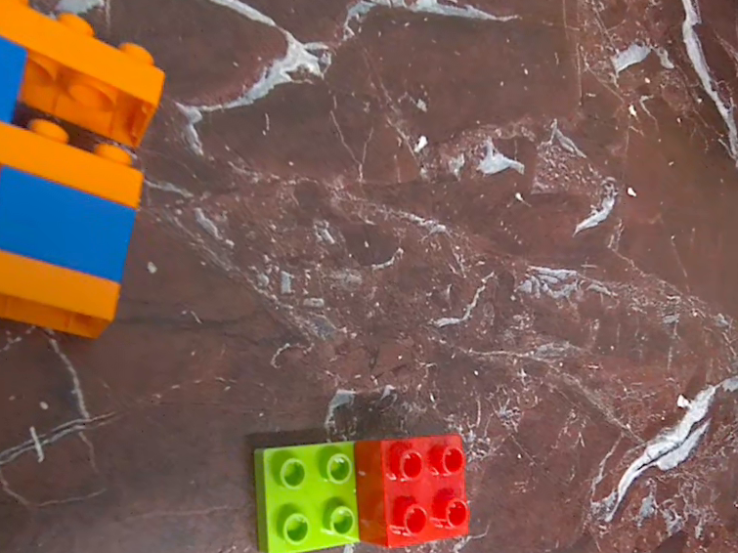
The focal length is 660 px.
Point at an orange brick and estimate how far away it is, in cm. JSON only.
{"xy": [90, 83], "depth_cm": 17.3}
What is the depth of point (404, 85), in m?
0.259
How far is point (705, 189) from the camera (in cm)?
35.5
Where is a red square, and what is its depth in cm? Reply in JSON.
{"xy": [410, 474], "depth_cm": 20.8}
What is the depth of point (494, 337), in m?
0.271
